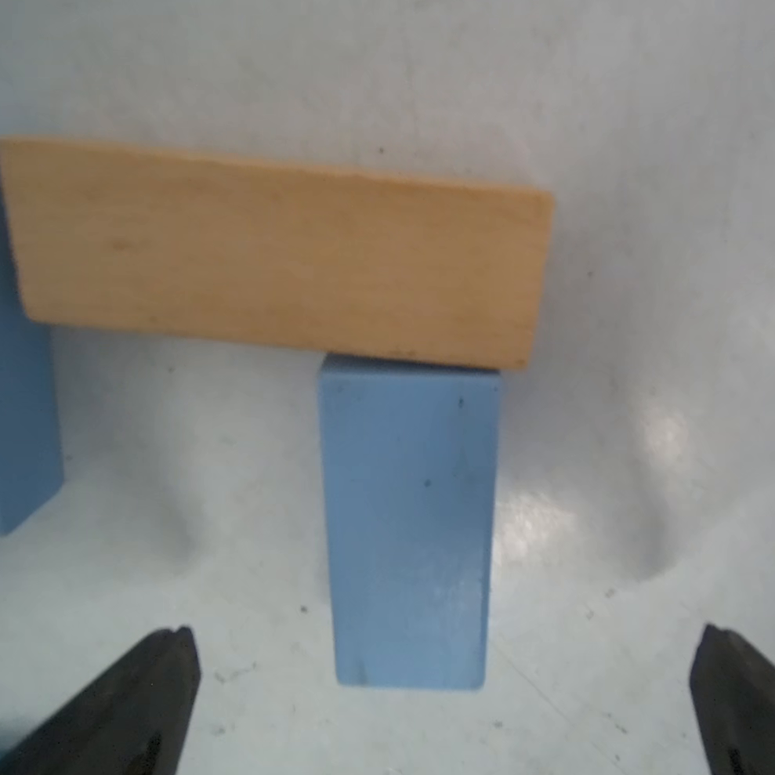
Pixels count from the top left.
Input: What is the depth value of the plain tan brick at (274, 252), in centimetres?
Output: ~7 cm
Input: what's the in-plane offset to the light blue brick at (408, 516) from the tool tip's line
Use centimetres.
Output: Left 1 cm, up 3 cm
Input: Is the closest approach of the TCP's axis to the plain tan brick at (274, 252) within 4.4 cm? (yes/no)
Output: No
